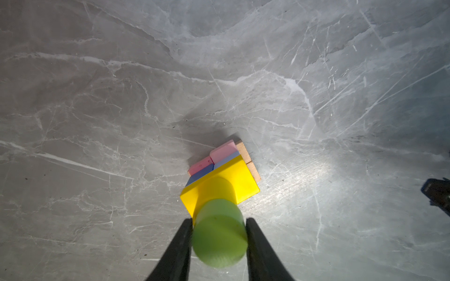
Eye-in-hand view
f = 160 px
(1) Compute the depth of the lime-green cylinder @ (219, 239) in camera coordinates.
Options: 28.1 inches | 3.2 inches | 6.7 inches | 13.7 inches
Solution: 3.2 inches
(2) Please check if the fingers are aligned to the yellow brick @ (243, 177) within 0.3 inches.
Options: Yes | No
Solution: No
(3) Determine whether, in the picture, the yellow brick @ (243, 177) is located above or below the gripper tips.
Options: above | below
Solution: above
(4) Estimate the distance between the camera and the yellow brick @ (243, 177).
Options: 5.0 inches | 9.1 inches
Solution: 5.0 inches
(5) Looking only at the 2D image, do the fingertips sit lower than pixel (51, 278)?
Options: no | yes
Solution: no
